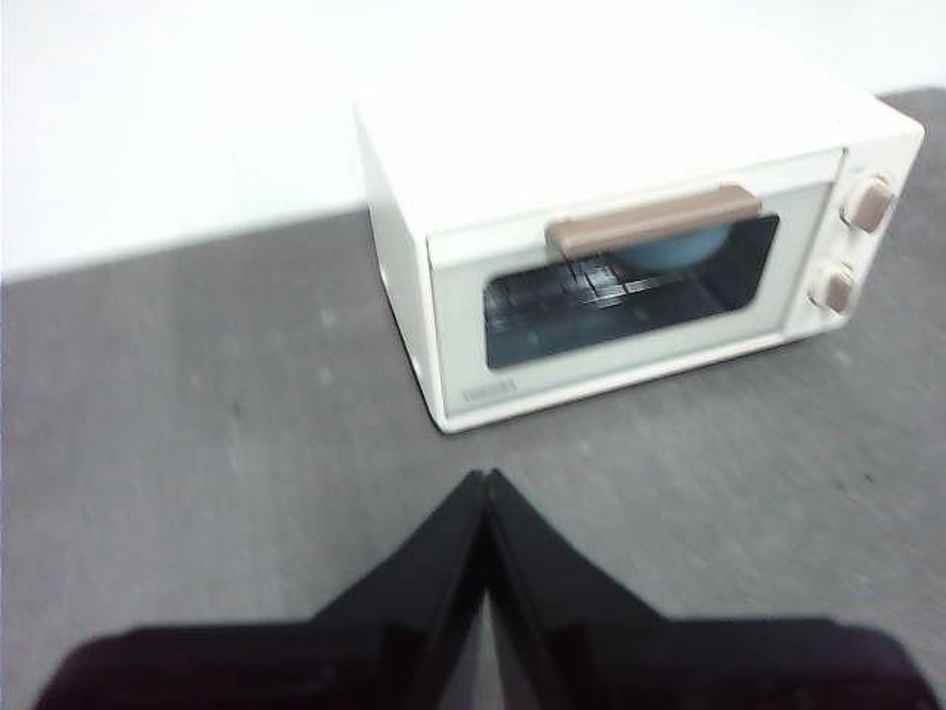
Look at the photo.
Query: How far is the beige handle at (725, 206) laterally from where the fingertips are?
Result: right by 14.5 centimeters
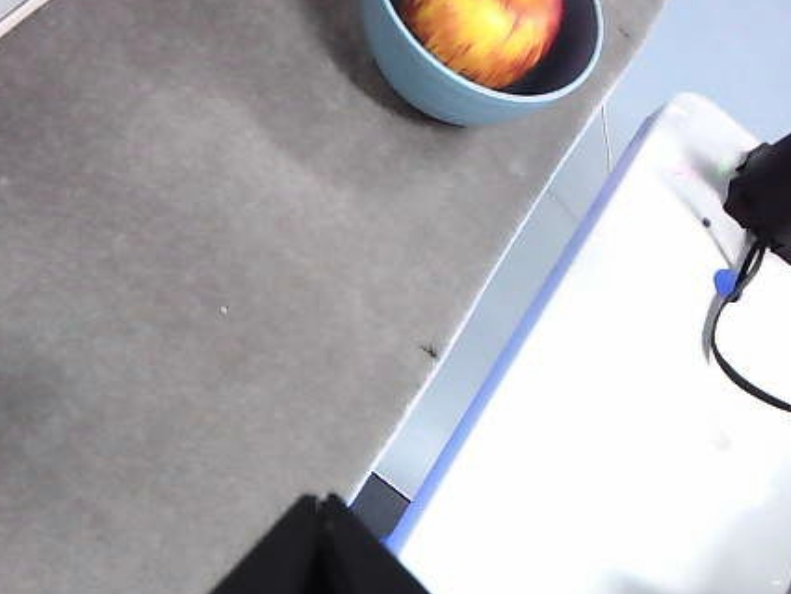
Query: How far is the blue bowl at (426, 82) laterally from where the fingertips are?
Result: right by 4.8 centimeters
